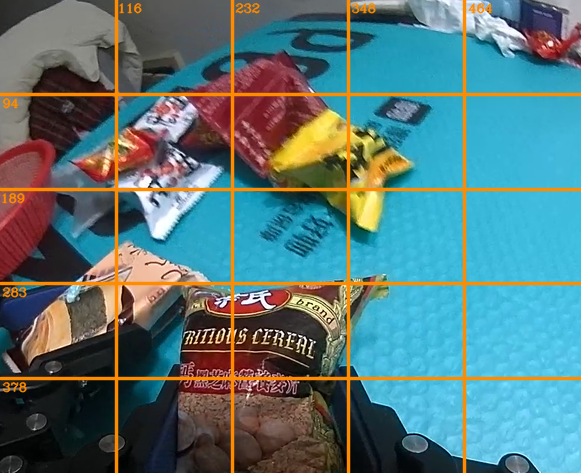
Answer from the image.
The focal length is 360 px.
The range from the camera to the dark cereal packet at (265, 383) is 9 cm.
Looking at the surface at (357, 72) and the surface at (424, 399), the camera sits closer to the surface at (424, 399).
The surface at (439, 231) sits 18 cm from the camera.
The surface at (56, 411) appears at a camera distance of 8 cm.
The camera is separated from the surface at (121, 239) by 24 cm.
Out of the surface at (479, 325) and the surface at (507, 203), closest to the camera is the surface at (479, 325).
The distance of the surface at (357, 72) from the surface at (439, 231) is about 22 cm.
